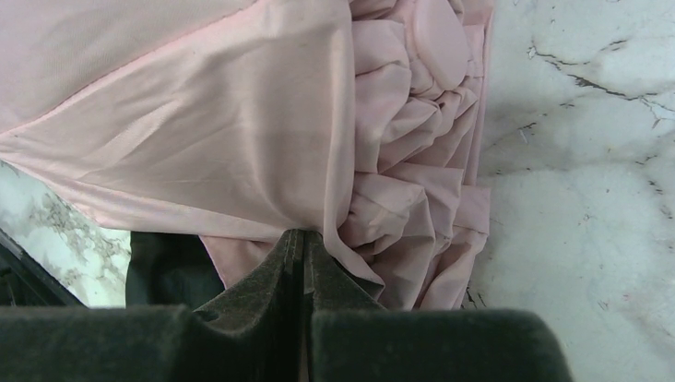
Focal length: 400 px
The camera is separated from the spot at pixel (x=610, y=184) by 4.0 inches.
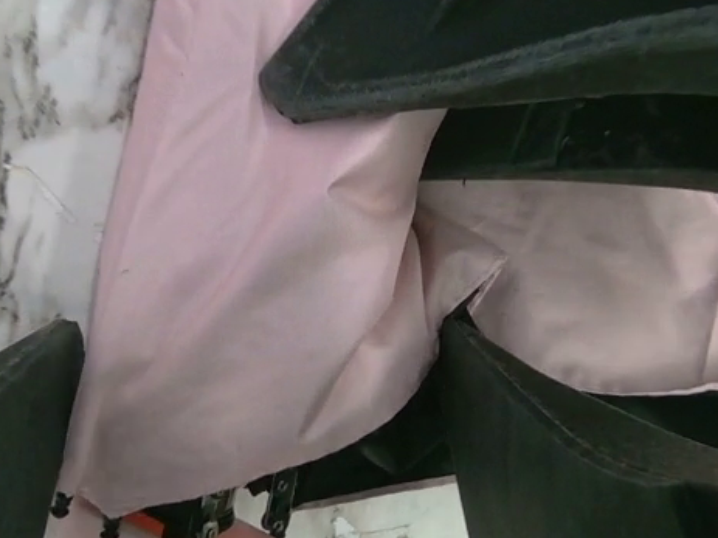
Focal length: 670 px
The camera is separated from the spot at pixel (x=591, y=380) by 5.8 inches.
